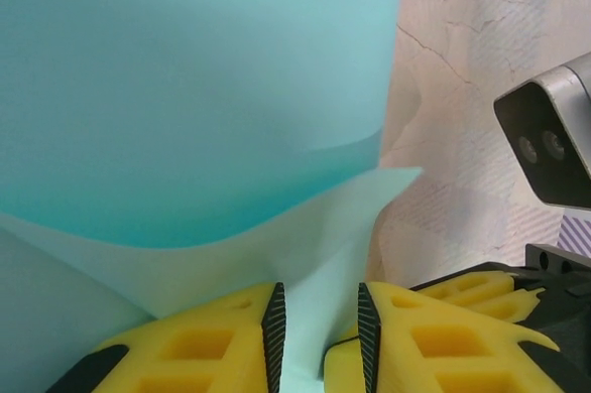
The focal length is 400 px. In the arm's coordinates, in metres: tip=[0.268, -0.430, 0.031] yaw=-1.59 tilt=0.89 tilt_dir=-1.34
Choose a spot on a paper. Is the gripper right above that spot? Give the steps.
Paper: pixel (313, 247)
Spot straight below the gripper: (294, 289)
Offset right in the image: about 0.006 m
Offset up in the image: about 0.009 m
Image right, in the arm's axes = (cos(yaw), sin(yaw)) = (cos(-1.59), sin(-1.59)) = (-0.019, -1.000)
Image up, in the arm's axes = (-sin(yaw), cos(yaw)) = (1.000, -0.019)
Move = offset right * image right + offset up * image up = 0.006 * (-0.019, -1.000) + 0.009 * (1.000, -0.019) = (0.009, -0.006) m
New position = tip + move = (0.268, -0.430) + (0.009, -0.006) = (0.277, -0.436) m
Distance to move = sqrt(0.009^2 + (-0.006)^2) = 0.011 m
Lined up (within 0.02 m)? 0.011 < 0.02, so yes
